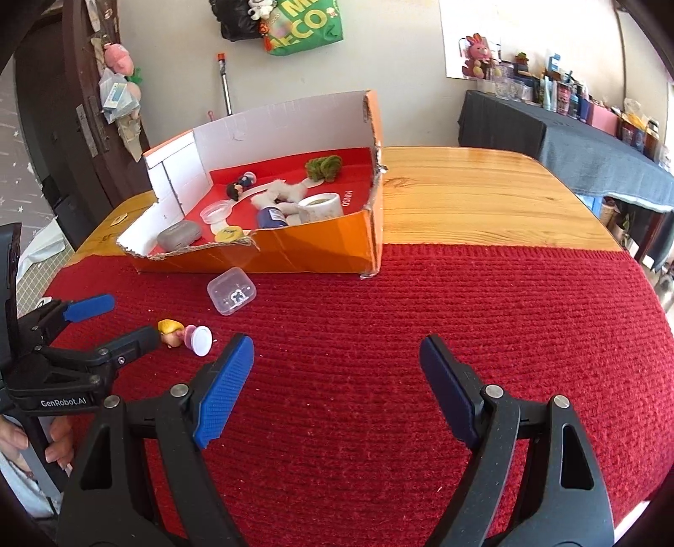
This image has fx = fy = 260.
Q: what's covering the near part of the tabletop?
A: A red ribbed cloth or mat covers the near part of the tabletop.
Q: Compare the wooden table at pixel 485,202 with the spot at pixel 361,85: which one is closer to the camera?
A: The wooden table at pixel 485,202.
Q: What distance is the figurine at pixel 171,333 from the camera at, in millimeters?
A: 150 millimeters.
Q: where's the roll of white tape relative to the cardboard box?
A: The white roll is inside the open cardboard box.
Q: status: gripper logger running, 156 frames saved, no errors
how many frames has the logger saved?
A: The logger has saved 156 frames.
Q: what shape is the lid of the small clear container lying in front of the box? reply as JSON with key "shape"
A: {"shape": "square with rounded corners"}
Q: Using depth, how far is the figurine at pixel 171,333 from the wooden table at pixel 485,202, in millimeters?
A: 322 millimeters.
